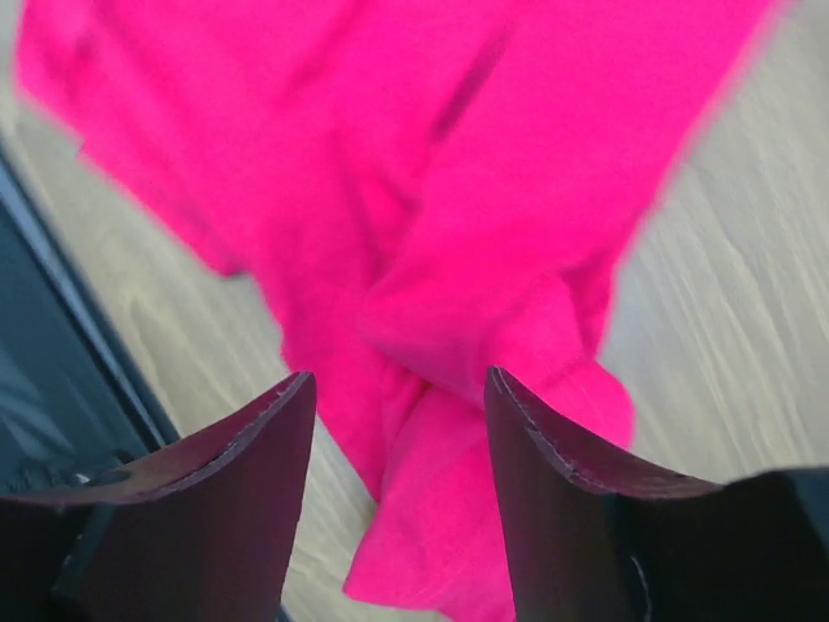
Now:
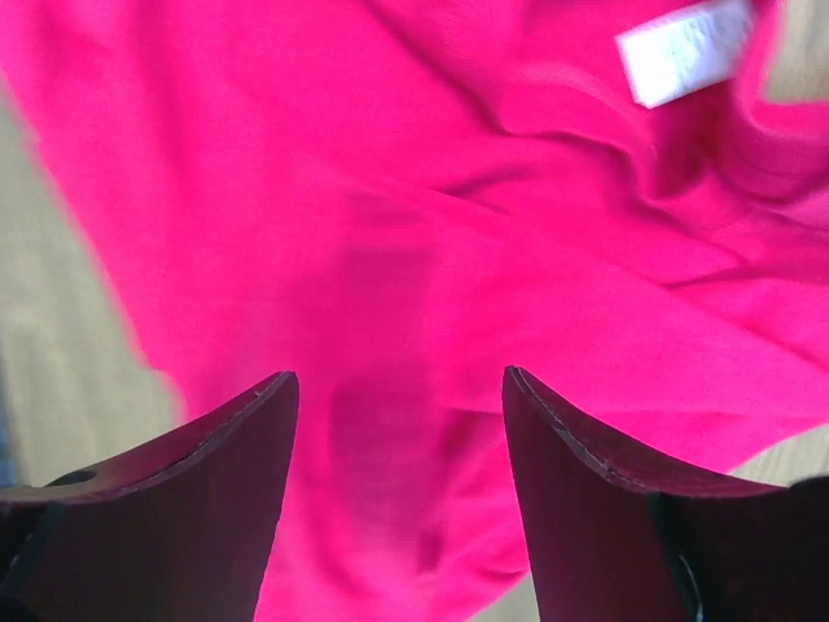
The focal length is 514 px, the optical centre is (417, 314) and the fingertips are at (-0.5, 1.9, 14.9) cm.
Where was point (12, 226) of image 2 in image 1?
[91, 226]
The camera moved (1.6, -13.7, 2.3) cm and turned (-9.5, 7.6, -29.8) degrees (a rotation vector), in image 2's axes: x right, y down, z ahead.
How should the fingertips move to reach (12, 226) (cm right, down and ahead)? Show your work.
In image 1: (91, 226)
Lens distortion: small
Corrected for the turn = (91, 226) rotated by (9.5, -7.6, 29.8) degrees = (89, -75)
Parallax in y = -75 − 226 = -301 px
Pixels from centre = -75 − 314 = -389 px
Depth = (focal length × move down − pixels from centre × move ahead) ÷ parallax = (514 × (-13.7) − (-389) × 2.3) ÷ (-301) = (-7041.8 − (-894.7)) ÷ (-301) = -6147.1 ÷ (-301) = 20.4 cm
Right of the camera ≈ -16.3 cm
Down from the camera ≈ -3.6 cm
From the fingertips = (right, down, depth) − fingertips = (-16.3, -3.6, 20.4) − (-0.5, 1.9, 14.9) = (-15.8, -5.5, 5.5) cm
Between the fingers? no
